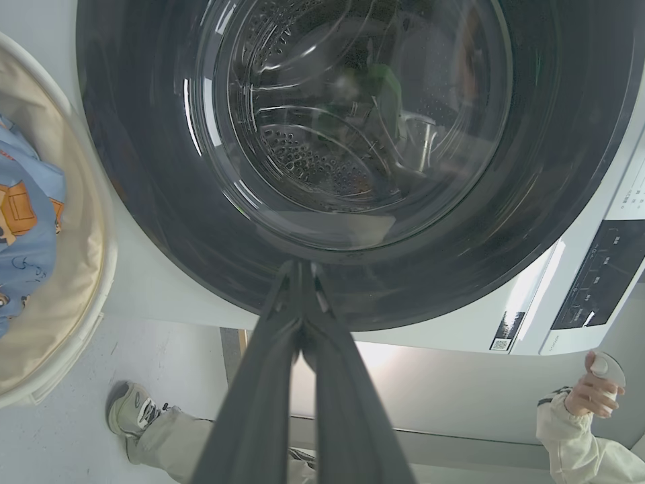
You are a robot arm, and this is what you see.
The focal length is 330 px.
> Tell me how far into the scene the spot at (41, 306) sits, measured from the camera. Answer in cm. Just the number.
23.6
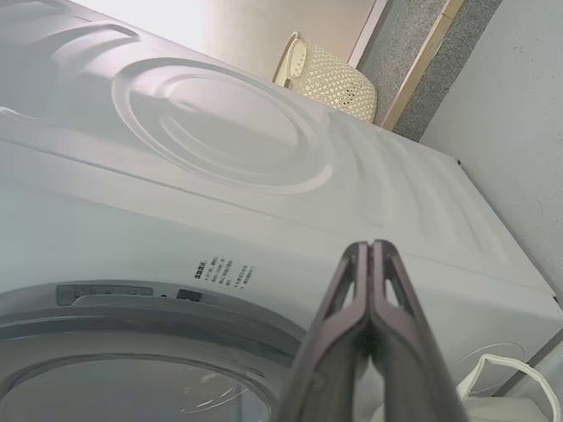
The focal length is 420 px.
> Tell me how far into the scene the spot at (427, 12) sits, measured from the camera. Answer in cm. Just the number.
72.8
